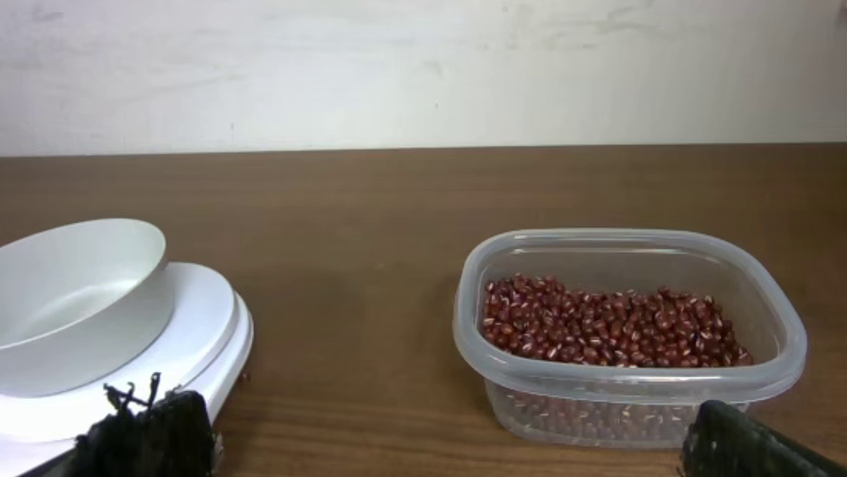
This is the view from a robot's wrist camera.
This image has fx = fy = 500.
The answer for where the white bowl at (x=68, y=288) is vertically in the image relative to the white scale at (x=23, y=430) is up.
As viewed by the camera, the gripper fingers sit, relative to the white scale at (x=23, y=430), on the right.
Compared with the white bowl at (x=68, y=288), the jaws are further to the right in the image.
